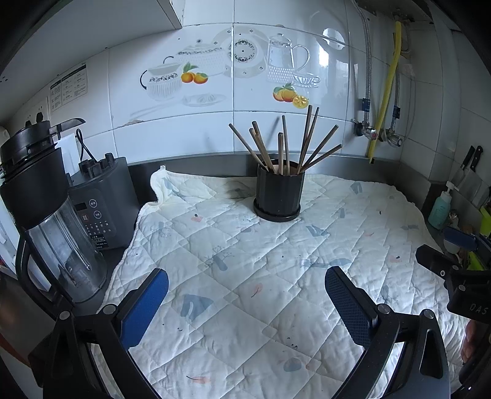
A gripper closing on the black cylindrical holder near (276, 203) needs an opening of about 9.8 cm.
